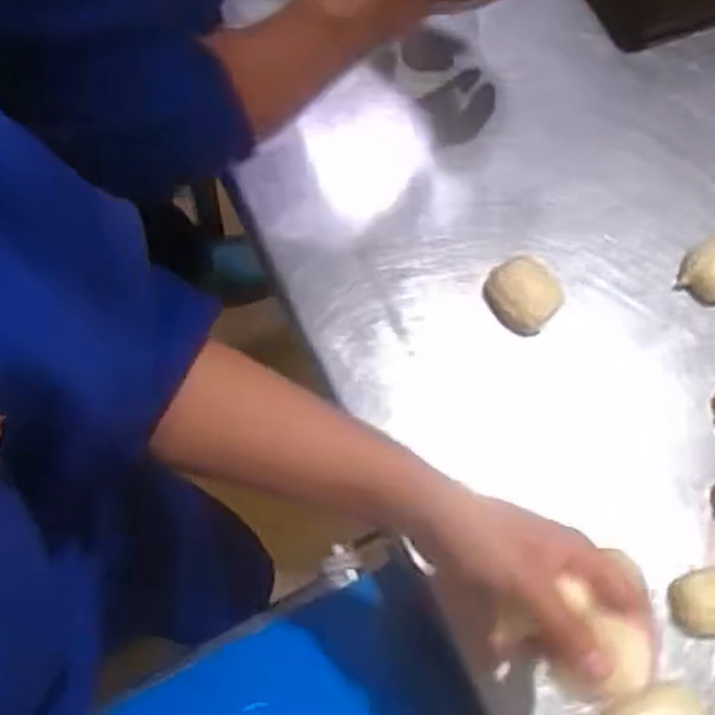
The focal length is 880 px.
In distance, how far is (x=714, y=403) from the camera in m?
0.67

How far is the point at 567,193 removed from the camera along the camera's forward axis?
723mm

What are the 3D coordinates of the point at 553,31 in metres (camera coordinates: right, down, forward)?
(0.175, -0.291, 0.776)

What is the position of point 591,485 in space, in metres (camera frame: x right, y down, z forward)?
(0.174, 0.095, 0.663)

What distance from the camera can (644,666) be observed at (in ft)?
1.45

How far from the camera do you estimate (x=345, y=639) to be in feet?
2.29

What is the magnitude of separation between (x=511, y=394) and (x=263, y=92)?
0.953ft

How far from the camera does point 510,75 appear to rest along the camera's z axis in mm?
766

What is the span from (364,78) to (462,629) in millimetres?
454

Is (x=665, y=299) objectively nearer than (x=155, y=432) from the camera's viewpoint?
No

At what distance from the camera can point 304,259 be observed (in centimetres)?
69.6

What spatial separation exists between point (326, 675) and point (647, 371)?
33.8 cm

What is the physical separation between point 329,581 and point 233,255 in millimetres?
268

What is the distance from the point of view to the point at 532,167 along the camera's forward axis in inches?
28.73

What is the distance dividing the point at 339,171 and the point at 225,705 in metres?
0.43

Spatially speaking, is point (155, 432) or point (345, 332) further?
point (345, 332)

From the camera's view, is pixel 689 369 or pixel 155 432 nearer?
pixel 155 432

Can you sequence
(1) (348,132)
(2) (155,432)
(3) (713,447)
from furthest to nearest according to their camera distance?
(1) (348,132)
(3) (713,447)
(2) (155,432)

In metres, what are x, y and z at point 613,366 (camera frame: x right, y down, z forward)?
(0.196, 0.006, 0.680)

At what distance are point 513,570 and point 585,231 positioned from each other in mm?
350

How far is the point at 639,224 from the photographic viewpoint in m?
0.71

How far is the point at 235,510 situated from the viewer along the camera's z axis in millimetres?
1256

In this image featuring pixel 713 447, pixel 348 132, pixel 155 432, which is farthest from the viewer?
pixel 348 132
